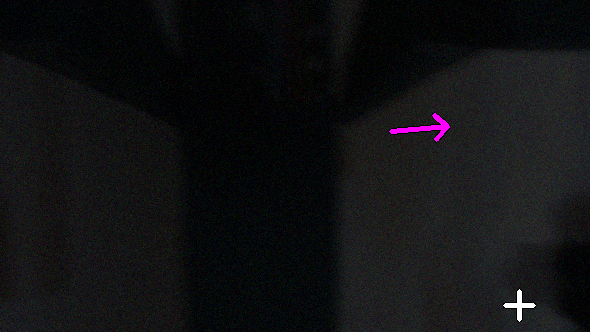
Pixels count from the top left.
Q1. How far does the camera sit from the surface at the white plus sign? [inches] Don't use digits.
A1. seven inches

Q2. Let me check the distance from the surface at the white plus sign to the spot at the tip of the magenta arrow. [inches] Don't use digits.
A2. five inches

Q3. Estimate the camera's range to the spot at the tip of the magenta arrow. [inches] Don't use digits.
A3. six inches

